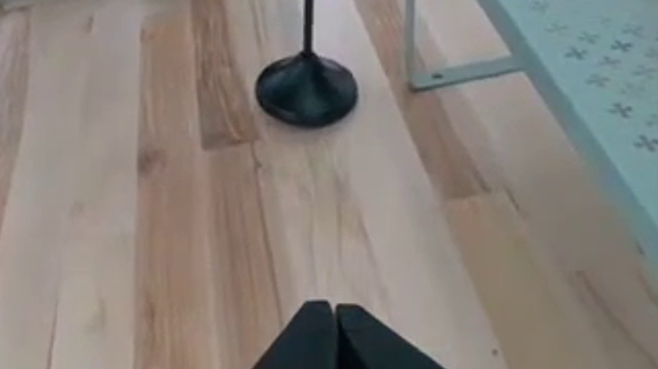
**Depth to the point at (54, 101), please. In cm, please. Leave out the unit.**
48.5

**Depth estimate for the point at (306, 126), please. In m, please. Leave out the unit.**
0.436

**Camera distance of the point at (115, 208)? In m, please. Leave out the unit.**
0.400

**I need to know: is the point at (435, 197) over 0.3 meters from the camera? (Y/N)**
Y

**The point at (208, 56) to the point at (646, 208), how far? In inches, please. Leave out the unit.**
15.0

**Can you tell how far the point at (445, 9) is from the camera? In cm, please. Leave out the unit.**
51.3

